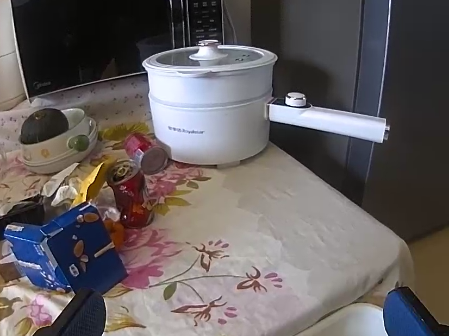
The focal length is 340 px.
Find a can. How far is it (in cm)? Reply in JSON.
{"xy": [127, 182], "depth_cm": 39.5}
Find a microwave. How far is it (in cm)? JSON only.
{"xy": [85, 25], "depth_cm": 54.8}
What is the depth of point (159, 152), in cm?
54.7
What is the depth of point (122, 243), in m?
0.41
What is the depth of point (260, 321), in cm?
31.8
